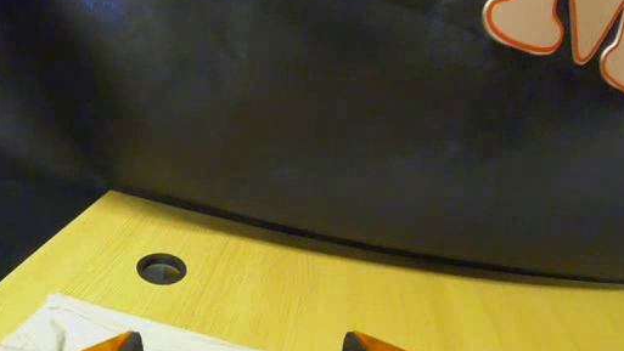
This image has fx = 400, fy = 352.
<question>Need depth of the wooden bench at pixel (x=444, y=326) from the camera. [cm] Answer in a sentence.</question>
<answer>Along the camera's viewing axis, the wooden bench at pixel (x=444, y=326) is 32.7 centimetres out.</answer>
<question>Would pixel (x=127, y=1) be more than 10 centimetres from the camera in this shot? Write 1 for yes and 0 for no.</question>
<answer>1</answer>
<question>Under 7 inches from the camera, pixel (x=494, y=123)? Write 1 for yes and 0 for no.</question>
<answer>0</answer>
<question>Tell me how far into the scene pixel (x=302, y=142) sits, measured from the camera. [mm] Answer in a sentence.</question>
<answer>The z-distance from the camera to pixel (x=302, y=142) is 376 millimetres.</answer>
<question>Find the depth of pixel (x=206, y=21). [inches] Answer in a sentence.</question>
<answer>Along the camera's viewing axis, pixel (x=206, y=21) is 12.5 inches out.</answer>
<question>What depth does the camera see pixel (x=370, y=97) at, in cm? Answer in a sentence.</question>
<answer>From the viewpoint of this photo, pixel (x=370, y=97) is 34.6 centimetres away.</answer>
